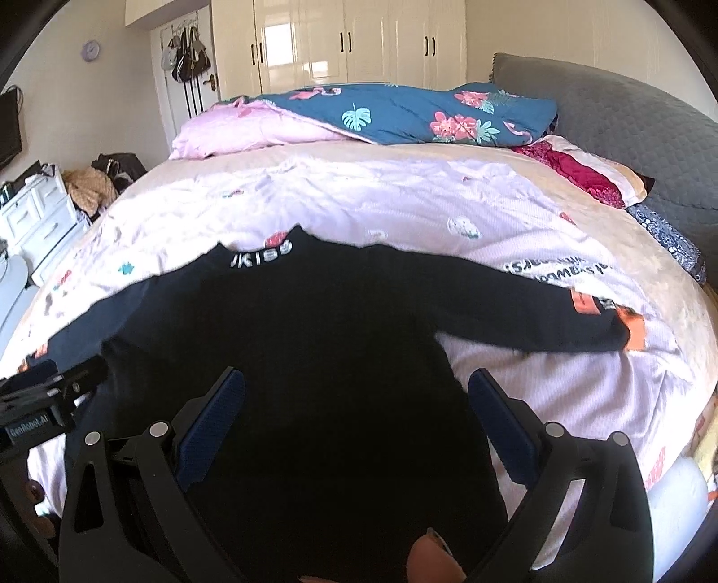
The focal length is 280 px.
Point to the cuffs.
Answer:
(632, 332)

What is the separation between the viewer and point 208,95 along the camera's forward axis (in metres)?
2.050

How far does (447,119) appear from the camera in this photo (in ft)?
2.755

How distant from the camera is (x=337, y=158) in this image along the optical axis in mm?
762

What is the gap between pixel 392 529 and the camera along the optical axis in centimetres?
12.9

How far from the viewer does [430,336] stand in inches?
9.77

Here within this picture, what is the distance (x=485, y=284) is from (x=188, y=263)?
1.389 ft

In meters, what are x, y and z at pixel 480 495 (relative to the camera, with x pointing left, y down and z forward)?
(-0.084, 0.136, 0.135)

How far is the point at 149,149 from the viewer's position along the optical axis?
6.825ft

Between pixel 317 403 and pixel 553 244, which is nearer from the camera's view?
pixel 317 403

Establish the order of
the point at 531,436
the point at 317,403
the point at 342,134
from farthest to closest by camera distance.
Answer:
1. the point at 342,134
2. the point at 317,403
3. the point at 531,436

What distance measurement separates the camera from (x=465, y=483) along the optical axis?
0.144 m

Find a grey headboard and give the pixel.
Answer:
(628,134)

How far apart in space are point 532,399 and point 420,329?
12.5 cm

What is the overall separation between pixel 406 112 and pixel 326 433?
1.033m

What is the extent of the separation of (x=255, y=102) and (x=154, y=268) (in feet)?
3.488

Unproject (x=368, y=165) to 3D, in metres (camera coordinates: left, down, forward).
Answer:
(-0.027, -0.310, 0.608)

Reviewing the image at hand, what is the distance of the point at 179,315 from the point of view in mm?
285

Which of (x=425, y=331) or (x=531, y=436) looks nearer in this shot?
(x=531, y=436)
